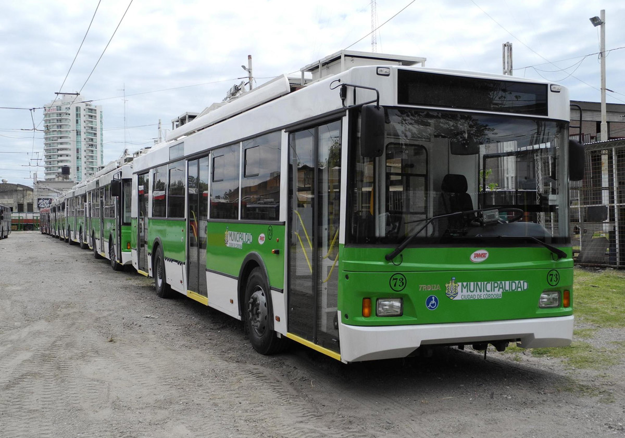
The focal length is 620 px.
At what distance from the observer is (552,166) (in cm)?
594

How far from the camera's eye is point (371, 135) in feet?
16.4

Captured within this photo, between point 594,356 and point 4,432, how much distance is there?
244 inches

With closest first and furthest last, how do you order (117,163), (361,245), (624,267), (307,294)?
(361,245) → (307,294) → (624,267) → (117,163)

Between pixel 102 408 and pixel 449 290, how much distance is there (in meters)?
3.22

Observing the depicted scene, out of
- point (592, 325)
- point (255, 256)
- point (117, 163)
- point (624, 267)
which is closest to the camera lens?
point (255, 256)

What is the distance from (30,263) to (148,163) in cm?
1019

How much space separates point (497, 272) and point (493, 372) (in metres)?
1.40

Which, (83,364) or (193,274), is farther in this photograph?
(193,274)

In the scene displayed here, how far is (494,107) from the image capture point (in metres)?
5.77

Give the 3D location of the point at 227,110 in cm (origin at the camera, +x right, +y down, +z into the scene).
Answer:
(-124, -160, 903)

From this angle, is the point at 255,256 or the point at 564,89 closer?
the point at 564,89

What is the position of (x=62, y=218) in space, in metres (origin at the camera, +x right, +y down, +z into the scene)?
(-17.39, -0.02, 42.81)

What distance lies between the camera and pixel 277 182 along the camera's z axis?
23.0 feet

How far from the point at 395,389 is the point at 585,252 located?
39.5 ft

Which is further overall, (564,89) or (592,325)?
(592,325)

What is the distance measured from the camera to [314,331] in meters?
6.07

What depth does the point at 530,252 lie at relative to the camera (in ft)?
19.0

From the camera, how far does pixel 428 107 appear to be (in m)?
5.52

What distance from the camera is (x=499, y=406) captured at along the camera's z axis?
532 centimetres

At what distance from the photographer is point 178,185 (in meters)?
11.2

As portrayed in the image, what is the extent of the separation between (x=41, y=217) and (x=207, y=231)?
6230cm

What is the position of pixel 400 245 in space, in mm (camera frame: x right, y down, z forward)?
(760, 226, 5305)
